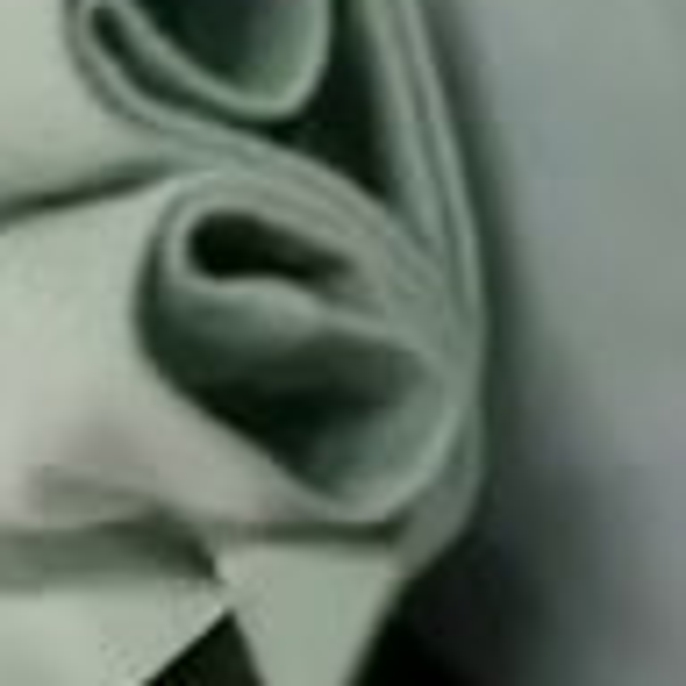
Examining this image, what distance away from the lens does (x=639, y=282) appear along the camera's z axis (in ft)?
0.468

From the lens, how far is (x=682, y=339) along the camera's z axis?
0.142 metres

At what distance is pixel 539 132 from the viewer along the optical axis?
5.65 inches

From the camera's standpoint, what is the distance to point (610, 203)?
0.464 ft

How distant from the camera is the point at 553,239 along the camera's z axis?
5.77 inches

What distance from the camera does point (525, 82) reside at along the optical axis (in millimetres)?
143

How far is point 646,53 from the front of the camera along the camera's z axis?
5.26 inches

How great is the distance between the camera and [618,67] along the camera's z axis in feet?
0.446

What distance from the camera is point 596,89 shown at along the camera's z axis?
138 mm
